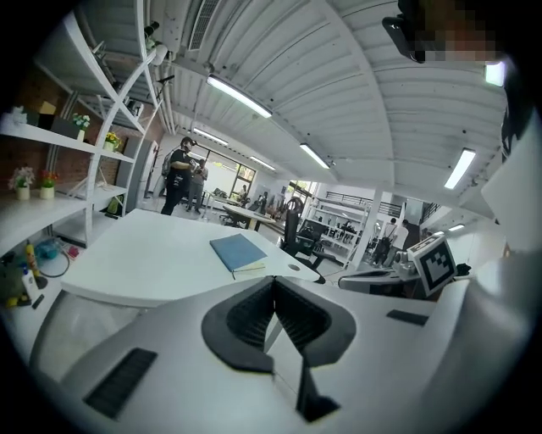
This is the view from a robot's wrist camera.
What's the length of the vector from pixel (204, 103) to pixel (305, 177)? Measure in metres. 4.0
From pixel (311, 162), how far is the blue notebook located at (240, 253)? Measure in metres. 4.3
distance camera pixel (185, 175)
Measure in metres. 1.8
